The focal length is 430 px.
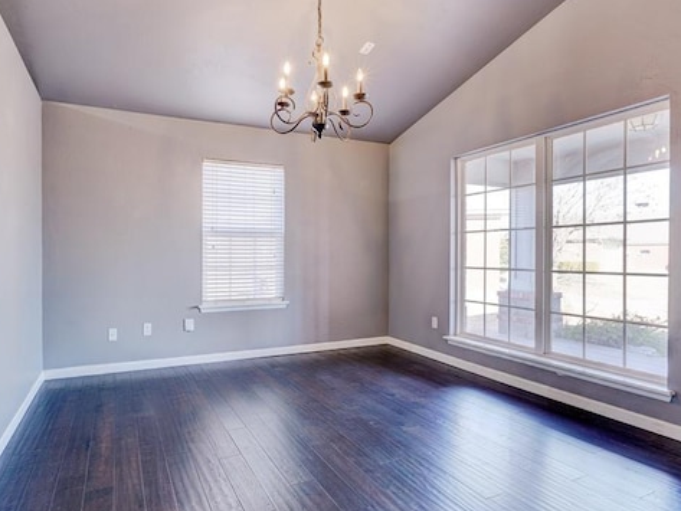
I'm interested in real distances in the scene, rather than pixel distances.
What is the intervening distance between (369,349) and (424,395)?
1653 mm

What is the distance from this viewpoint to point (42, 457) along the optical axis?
2.35 metres

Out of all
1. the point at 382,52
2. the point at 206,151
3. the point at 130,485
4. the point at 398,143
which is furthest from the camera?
the point at 398,143

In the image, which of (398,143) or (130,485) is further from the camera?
(398,143)

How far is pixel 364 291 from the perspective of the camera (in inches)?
214

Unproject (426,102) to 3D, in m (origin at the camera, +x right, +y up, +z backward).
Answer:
(0.90, 1.63, -4.69)

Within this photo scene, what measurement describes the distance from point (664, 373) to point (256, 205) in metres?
3.76

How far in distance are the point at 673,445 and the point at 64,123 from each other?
527cm

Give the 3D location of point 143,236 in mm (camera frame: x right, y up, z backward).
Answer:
(-1981, 187, -4103)

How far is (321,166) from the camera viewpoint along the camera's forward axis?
5103 millimetres

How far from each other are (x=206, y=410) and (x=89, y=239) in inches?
80.4

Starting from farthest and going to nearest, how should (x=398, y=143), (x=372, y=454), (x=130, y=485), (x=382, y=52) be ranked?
(x=398, y=143) > (x=382, y=52) > (x=372, y=454) > (x=130, y=485)

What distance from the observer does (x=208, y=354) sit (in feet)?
14.6

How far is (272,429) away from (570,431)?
1999 millimetres

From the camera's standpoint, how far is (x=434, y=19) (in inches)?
136

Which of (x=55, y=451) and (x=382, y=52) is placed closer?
(x=55, y=451)

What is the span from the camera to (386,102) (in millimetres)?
4528

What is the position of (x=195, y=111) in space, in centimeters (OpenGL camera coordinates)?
(-147, 145, -418)

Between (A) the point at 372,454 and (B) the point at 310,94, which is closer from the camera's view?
(A) the point at 372,454

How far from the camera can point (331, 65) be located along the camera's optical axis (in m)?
3.73

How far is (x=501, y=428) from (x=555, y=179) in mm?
2056

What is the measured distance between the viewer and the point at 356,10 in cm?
324

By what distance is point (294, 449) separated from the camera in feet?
8.49
